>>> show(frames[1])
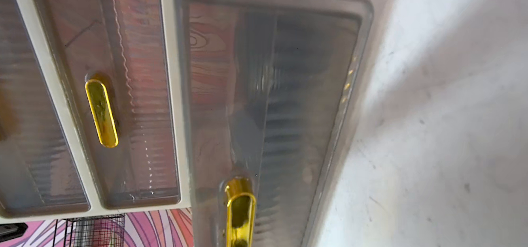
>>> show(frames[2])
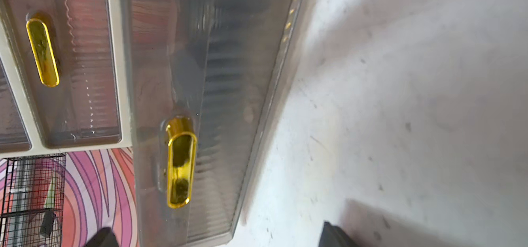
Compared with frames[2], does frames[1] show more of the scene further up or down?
Up
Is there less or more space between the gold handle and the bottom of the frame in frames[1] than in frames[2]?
Less
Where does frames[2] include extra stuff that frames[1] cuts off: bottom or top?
Bottom
